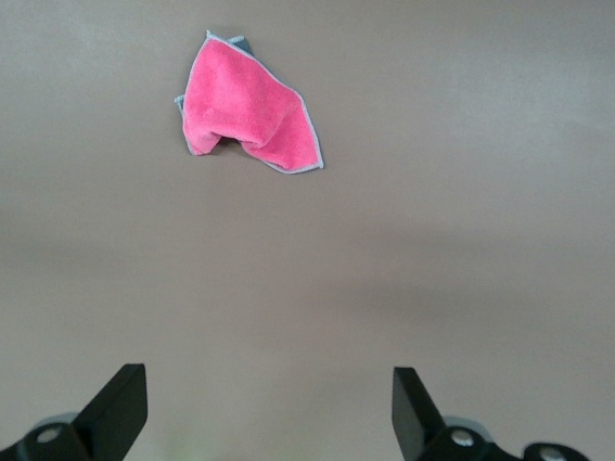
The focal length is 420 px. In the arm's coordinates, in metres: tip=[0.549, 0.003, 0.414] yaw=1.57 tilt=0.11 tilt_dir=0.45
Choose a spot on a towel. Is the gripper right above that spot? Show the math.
Towel: at (234, 99)
Spot straight below the gripper: (274, 201)
Offset right in the image ~ -0.043 m
Offset up in the image ~ 0.131 m
Image right, in the arm's axes = (cos(yaw), sin(yaw)) = (cos(1.57), sin(1.57)) = (0.001, 1.000)
Image up, in the arm's axes = (-sin(yaw), cos(yaw)) = (-1.000, 0.001)
Move = offset right * image right + offset up * image up = -0.043 * (0.001, 1.000) + 0.131 * (-1.000, 0.001) = (-0.131, -0.043) m
Goal = tip + move = (0.549, 0.003) + (-0.131, -0.043) = (0.418, -0.040) m
Length of the move = sqrt((-0.131)**2 + (-0.043)**2) = 0.138 m
Lined up (within 0.02 m)? 0.138 >= 0.02, so no
